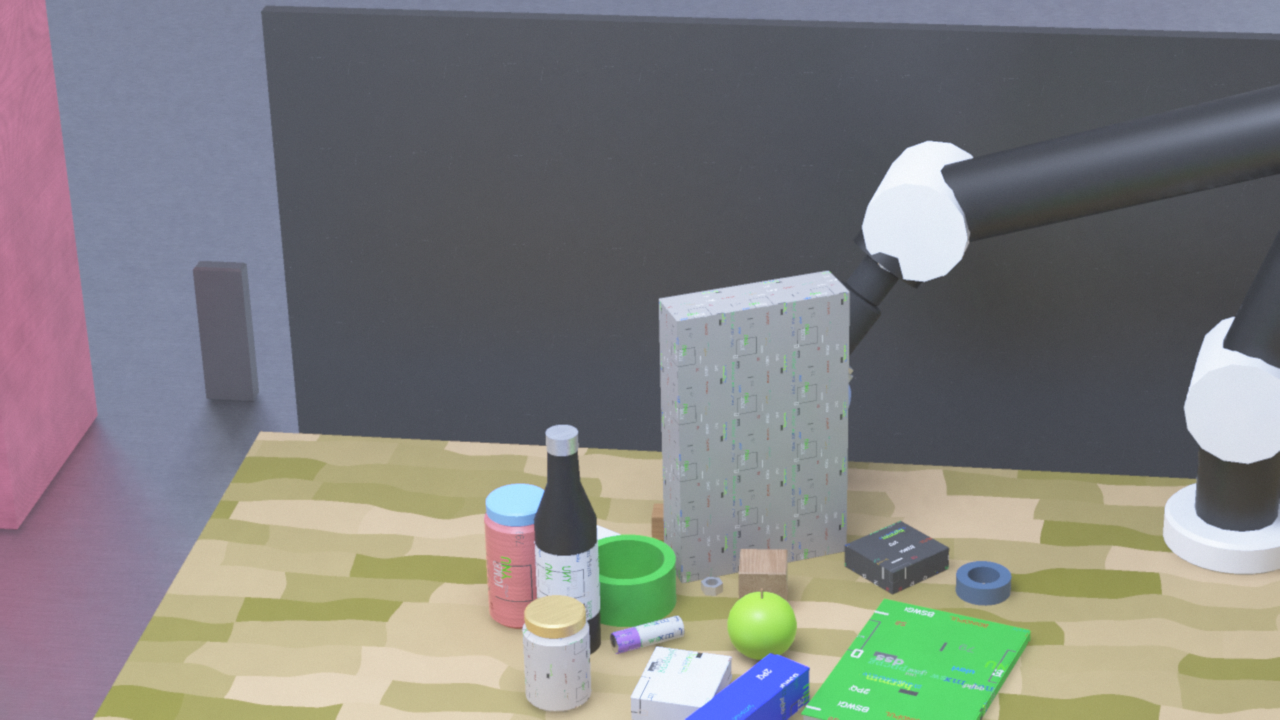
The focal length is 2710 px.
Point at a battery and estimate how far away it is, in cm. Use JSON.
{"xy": [647, 634], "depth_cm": 261.1}
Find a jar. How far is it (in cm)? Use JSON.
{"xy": [511, 552], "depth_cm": 261.2}
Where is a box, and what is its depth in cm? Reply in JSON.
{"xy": [754, 422], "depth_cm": 267.2}
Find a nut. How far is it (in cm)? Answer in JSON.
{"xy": [712, 586], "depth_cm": 270.1}
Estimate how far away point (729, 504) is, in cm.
270.4
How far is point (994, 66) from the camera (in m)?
2.911
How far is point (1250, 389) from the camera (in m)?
2.633
